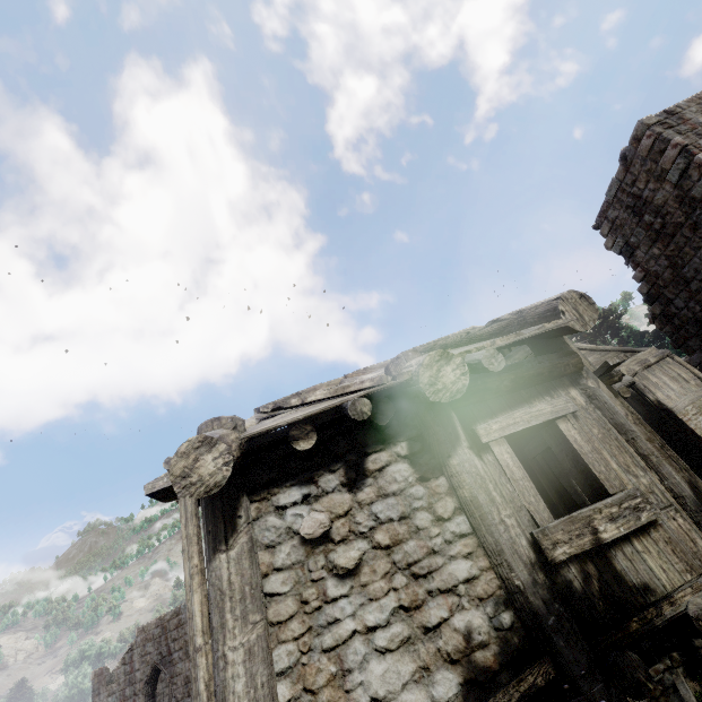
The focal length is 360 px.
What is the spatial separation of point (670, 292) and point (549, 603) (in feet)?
45.8

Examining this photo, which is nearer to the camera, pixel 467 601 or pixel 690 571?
pixel 467 601

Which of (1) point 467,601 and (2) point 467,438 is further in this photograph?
(2) point 467,438

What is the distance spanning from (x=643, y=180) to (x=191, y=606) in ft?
56.3

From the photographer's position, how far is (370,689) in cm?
293

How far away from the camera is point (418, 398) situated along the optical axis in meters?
4.03

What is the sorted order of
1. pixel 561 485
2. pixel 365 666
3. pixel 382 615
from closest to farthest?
pixel 365 666
pixel 382 615
pixel 561 485

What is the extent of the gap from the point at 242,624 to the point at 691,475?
7.80 m

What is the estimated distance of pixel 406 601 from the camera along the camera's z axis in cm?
330

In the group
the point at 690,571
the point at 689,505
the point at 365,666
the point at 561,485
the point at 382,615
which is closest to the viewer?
the point at 365,666

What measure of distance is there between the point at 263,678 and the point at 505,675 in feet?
6.54

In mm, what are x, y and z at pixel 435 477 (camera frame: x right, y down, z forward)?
(938, 1405, 3971)

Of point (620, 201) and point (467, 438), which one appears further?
point (620, 201)

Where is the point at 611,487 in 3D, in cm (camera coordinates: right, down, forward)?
(286, 151, 394)

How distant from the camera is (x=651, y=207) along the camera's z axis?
11.8 m

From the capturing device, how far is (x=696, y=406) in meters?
17.7

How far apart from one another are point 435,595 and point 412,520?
26.1 inches

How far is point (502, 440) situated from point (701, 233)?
38.1 ft

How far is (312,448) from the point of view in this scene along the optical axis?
12.7ft

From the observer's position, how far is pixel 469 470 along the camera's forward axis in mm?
3850

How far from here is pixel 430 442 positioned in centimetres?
416

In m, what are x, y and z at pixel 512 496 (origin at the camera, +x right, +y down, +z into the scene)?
(1.79, 1.62, 3.96)

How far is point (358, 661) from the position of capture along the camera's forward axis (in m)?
3.04
